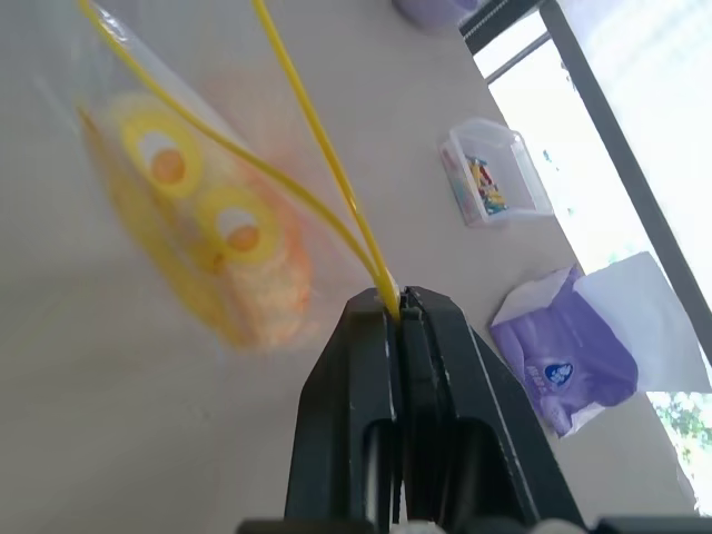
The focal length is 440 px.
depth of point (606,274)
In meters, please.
0.357 m
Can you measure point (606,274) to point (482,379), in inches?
13.7 in
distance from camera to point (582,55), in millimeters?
768 mm
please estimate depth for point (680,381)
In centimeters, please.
36.7 cm
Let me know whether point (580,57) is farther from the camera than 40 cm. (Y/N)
Y
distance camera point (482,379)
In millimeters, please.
67 mm
